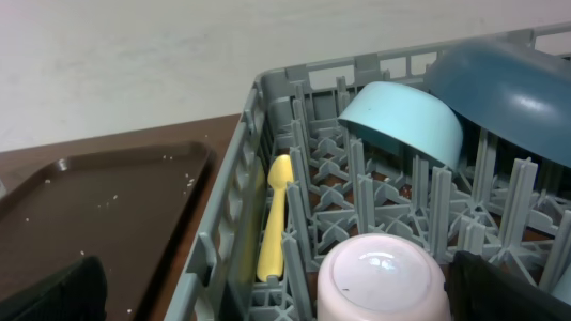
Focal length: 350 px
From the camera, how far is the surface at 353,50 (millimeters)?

573mm

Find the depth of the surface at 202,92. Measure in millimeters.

615mm

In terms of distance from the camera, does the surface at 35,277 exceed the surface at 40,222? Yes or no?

no

